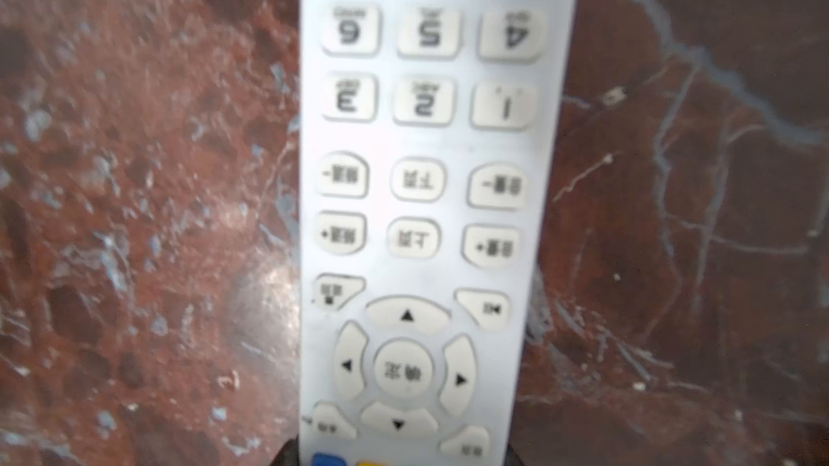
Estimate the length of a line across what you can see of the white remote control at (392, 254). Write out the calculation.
Actual size ≈ 4.5 cm
Edges: (301, 254), (535, 255)
Apparent size = √((535 - 301)² + (255 - 254)²) = 234 px
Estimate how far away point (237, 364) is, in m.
0.101
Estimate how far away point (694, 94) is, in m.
0.078
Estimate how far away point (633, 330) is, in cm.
8.8
